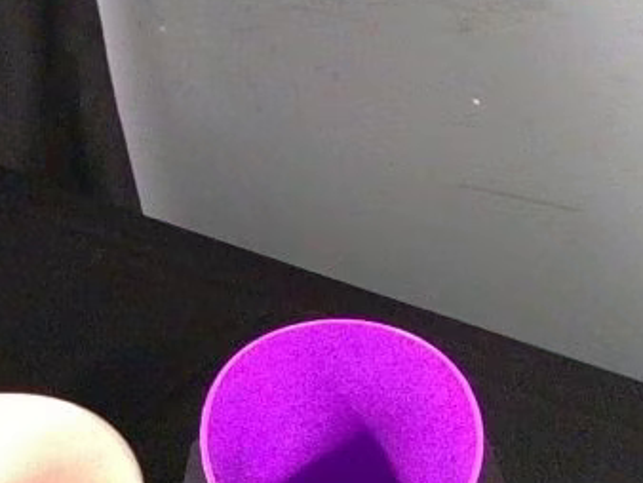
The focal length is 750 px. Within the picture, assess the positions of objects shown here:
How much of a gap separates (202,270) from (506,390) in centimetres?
22.1

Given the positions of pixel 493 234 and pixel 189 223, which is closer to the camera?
pixel 493 234

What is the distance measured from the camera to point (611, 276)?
0.720 m

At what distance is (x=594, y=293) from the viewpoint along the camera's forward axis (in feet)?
2.417

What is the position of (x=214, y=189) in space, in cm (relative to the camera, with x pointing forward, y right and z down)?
(95.6, -13.9, -6.8)

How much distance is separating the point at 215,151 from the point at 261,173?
7.2 cm

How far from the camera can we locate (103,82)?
850mm

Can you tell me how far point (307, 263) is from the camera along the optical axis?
0.922 m

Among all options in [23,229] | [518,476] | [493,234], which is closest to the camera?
[518,476]

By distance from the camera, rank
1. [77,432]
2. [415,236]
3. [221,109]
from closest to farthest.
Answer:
1. [77,432]
2. [415,236]
3. [221,109]

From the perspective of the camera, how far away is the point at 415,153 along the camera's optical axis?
0.776m

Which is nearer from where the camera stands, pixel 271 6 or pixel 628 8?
pixel 628 8

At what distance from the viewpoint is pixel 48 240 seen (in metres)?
0.559

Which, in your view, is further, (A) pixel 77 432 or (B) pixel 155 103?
(B) pixel 155 103

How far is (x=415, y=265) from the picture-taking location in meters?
0.836

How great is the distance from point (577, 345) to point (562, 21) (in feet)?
1.057

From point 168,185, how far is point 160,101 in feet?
0.387

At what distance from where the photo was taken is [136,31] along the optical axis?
91.6cm

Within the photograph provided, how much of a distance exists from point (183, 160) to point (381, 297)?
0.546 metres

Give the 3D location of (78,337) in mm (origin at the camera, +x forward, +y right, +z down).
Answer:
(457, -149, 58)

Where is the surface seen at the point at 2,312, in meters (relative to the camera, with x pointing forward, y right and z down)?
(0.480, -0.207, 0.046)

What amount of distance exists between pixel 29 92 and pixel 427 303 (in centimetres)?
52.8

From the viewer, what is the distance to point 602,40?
2.076 ft
